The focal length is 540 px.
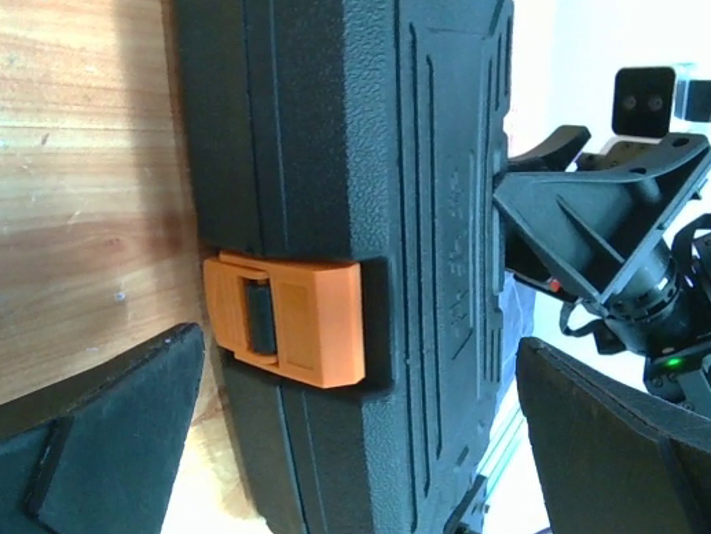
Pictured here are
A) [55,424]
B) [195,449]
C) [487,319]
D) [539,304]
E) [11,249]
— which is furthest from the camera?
[539,304]

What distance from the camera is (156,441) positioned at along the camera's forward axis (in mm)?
117

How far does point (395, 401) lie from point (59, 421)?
10.1cm

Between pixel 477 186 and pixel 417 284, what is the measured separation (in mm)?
61

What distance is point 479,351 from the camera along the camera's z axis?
23.5cm

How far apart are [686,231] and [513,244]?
11.2 centimetres

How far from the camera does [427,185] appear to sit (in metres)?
0.164

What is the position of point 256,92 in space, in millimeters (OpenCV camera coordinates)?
(-26, -45, 140)

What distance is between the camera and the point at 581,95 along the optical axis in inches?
24.26

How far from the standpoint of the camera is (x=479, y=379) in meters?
0.239

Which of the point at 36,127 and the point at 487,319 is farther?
the point at 487,319

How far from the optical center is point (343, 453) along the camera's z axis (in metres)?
0.167

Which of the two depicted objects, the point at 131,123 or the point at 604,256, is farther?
the point at 604,256

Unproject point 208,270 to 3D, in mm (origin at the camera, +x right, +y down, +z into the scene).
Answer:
(-45, 1, 165)

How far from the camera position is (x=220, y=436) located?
0.197m

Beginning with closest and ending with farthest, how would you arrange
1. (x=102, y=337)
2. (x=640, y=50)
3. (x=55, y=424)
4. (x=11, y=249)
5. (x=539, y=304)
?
1. (x=55, y=424)
2. (x=11, y=249)
3. (x=102, y=337)
4. (x=640, y=50)
5. (x=539, y=304)

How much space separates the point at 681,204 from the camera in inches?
10.33

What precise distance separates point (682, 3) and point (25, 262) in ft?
2.169

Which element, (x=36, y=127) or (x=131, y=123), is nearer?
(x=36, y=127)

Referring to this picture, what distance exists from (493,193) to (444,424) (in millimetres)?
98

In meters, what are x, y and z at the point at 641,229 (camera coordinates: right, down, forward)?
(0.139, -0.018, 0.259)

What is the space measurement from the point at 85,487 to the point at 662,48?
0.669 metres

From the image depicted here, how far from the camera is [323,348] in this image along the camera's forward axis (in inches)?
5.86
